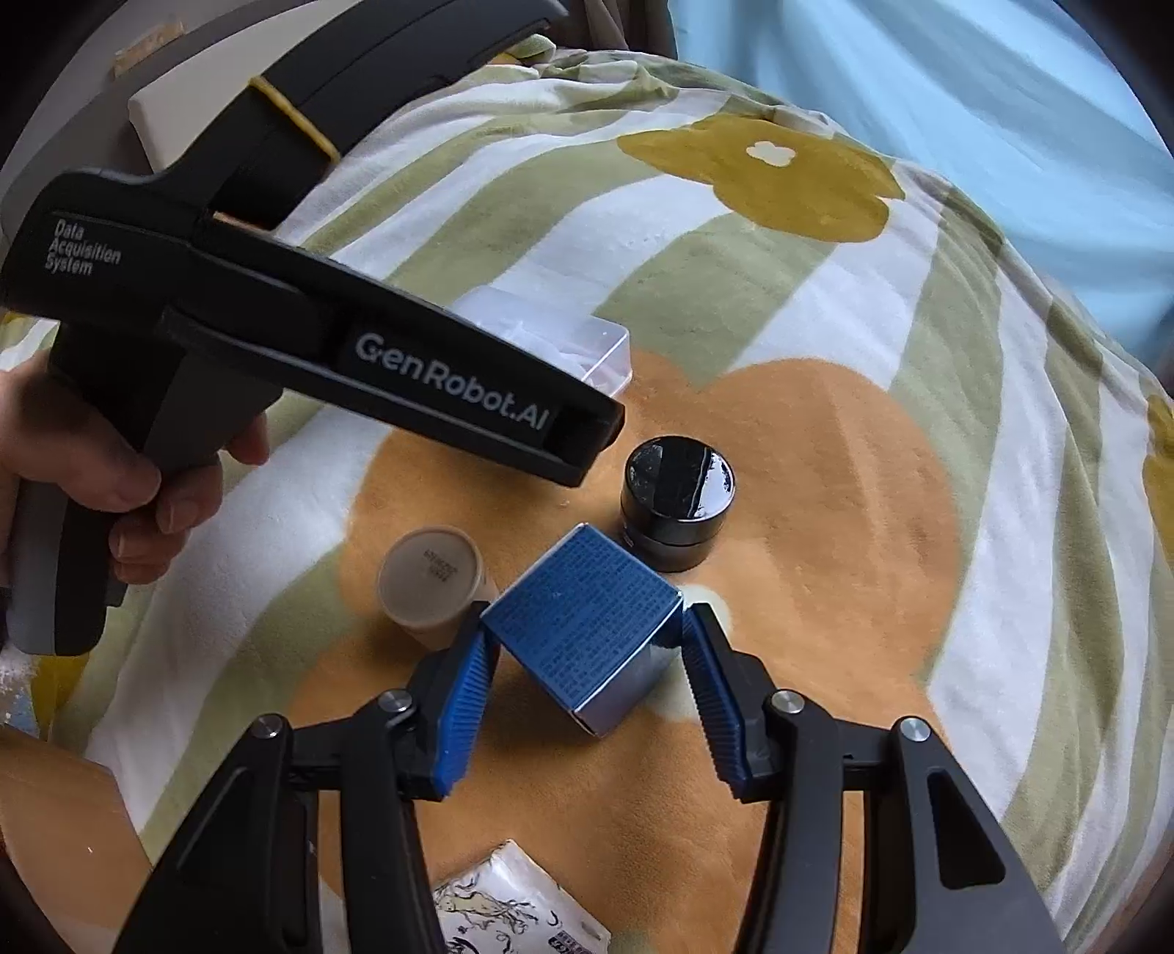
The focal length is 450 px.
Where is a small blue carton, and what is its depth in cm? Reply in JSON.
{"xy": [593, 624], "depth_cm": 9.7}
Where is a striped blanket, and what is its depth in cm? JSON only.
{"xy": [947, 538], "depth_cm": 14.0}
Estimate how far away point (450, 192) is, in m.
0.25
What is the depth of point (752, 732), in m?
0.07
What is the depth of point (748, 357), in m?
0.18
